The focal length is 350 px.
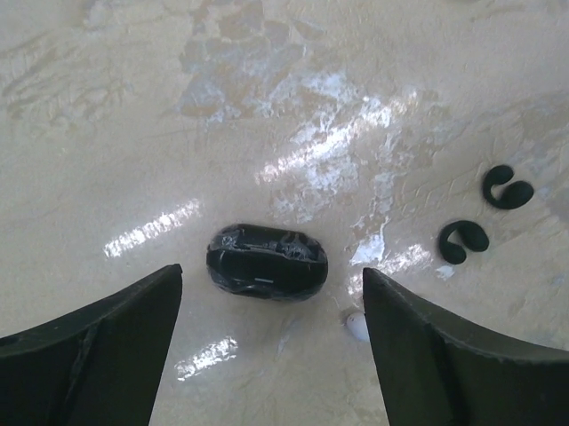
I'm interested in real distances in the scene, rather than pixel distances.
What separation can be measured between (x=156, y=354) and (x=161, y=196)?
111 mm

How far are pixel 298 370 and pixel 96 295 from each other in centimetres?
12.9

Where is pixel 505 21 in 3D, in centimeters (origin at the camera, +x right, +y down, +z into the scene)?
(12.9, -11.7, 20.6)

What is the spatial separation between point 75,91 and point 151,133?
52 millimetres

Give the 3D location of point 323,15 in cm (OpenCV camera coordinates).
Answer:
(2.0, -12.0, 20.5)

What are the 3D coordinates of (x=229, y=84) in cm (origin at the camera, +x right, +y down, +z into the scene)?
(-3.6, -7.8, 20.5)

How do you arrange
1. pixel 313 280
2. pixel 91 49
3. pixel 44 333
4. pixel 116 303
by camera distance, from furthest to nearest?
1. pixel 91 49
2. pixel 313 280
3. pixel 116 303
4. pixel 44 333

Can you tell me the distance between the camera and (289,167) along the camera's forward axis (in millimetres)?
206

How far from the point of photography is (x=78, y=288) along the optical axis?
0.674 ft

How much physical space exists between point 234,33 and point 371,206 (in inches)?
5.18

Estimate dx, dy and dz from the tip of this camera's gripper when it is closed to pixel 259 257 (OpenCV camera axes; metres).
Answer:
(-0.008, -0.002, 0.033)

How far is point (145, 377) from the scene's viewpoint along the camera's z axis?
108mm

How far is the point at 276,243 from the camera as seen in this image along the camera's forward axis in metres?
0.183

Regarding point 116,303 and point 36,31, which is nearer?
point 116,303

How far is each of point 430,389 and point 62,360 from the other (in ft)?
0.256

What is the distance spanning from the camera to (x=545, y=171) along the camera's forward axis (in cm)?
20.7

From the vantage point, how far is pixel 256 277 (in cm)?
18.2

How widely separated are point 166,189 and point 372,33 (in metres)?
0.154

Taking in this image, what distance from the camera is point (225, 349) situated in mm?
207

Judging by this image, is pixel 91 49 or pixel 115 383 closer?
pixel 115 383

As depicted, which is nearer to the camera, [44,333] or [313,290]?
[44,333]

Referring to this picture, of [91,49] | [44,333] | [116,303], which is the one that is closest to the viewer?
[44,333]

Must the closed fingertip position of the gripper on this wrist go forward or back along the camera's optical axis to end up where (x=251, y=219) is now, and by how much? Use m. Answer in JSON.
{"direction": "forward", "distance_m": 0.058}

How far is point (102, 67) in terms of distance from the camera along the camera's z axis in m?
0.205

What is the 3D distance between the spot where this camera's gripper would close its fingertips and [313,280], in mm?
42

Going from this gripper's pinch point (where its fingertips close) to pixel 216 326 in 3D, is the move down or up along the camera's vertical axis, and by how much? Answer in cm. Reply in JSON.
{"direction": "down", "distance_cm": 4.2}

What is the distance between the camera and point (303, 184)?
0.206 meters
